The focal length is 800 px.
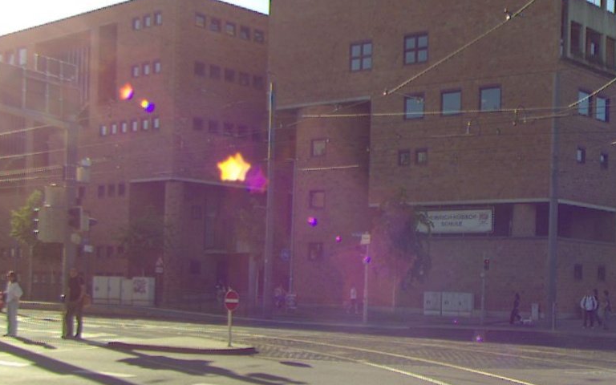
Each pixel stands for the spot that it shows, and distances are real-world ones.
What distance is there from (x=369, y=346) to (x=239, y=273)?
45.6m

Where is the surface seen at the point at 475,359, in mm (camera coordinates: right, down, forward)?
(3391, 3253, 15702)

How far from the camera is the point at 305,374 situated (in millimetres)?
13024

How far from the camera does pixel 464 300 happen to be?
4513 centimetres

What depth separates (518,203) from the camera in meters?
44.4

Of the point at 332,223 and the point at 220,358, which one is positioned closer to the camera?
the point at 220,358

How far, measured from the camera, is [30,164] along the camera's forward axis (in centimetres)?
6897

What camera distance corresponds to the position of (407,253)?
4090cm

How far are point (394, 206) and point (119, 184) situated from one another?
2638cm

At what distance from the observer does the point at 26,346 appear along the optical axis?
62.3 ft

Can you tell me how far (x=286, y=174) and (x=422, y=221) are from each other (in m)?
21.5

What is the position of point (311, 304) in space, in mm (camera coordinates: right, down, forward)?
(288, 7025, 52286)

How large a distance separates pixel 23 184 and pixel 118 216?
40.7 ft

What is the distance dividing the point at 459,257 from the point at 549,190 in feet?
21.5

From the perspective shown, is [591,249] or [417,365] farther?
[591,249]

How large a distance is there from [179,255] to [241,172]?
304 inches

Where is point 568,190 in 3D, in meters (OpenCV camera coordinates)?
(14.73, -0.21, 43.97)

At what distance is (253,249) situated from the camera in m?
50.1

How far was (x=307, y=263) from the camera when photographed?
174 feet

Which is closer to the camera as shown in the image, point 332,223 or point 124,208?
point 332,223

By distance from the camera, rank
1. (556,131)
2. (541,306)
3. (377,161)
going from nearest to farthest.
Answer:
(556,131) < (541,306) < (377,161)

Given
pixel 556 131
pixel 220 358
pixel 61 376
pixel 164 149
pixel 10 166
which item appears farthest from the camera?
pixel 10 166

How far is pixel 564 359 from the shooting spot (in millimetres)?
16027
